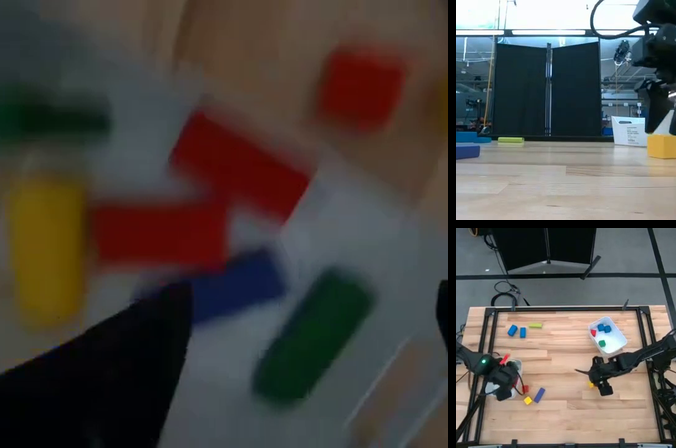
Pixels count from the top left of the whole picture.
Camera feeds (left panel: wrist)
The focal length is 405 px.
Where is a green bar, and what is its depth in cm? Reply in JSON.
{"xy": [314, 334], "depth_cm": 20.7}
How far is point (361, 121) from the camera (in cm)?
17.0
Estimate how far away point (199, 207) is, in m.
0.180
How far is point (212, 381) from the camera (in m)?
0.222
